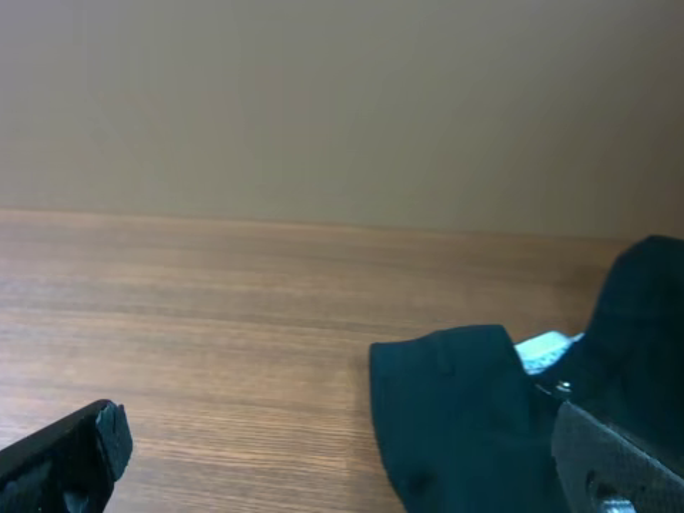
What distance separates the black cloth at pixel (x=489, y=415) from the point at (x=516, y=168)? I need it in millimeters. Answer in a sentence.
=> The direct distance between the black cloth at pixel (x=489, y=415) and the point at (x=516, y=168) works out to 378 millimeters.
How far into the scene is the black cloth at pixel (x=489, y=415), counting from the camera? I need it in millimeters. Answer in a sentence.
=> The black cloth at pixel (x=489, y=415) appears at a camera distance of 280 millimeters.
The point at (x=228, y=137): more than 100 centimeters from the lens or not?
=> Nope.
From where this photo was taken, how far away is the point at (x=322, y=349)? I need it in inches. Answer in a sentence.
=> The range from the camera to the point at (x=322, y=349) is 15.6 inches.
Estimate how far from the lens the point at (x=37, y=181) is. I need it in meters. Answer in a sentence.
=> Relative to the camera, the point at (x=37, y=181) sits at a depth of 0.620 meters.
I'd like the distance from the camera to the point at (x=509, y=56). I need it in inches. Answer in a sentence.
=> Seen from the camera, the point at (x=509, y=56) lies at a depth of 20.0 inches.
